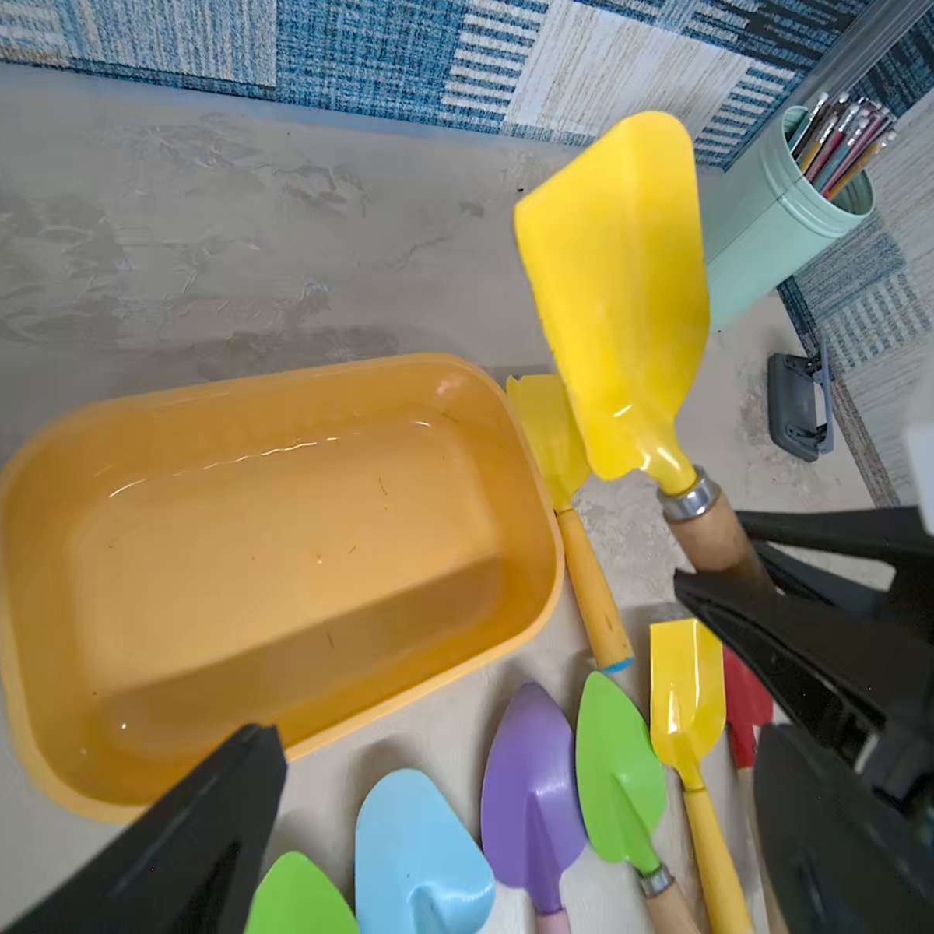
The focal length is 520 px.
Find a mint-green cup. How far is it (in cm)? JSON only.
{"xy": [767, 219], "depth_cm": 41.9}
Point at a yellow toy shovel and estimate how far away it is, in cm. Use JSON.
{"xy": [689, 708], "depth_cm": 35.8}
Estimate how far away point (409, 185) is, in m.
0.435
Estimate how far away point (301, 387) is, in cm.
28.4
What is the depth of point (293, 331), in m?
0.348
